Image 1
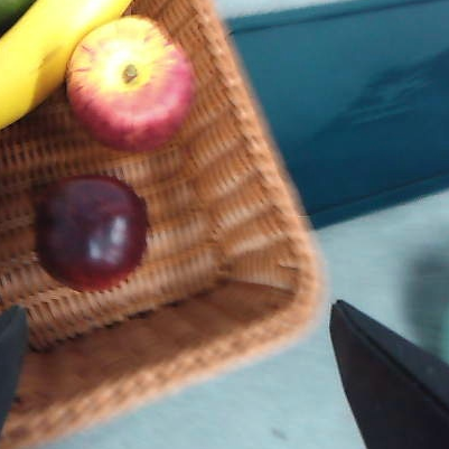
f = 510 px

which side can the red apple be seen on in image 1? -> Left.
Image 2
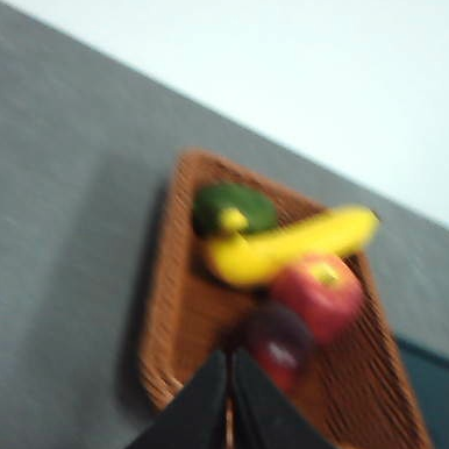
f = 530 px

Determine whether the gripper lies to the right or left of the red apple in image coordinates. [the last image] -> Left.
